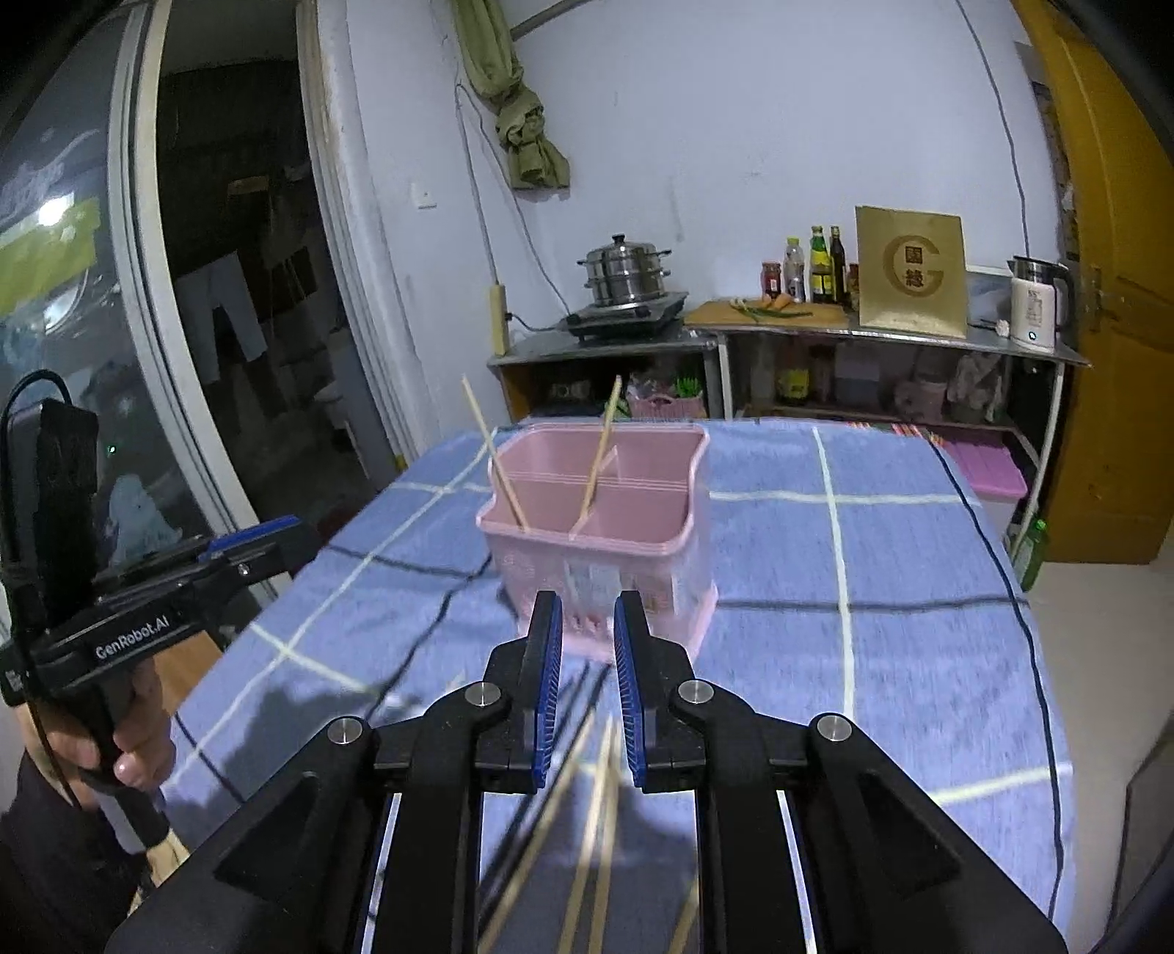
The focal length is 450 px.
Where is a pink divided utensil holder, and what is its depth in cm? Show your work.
Position in the image: (599, 514)
Edges: (596, 419), (598, 654)
Size in pixels = sqrt((598 - 596)**2 + (654 - 419)**2) = 235 px
Physical size ~ 17.5 cm
Distance = focal length * physical size / size in pixels = 450 * 17.5 / 235 = 33.5 cm
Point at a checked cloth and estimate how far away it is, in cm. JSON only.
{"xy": [882, 586], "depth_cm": 30.0}
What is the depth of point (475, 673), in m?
0.323
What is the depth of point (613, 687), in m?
0.290
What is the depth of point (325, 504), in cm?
233.4
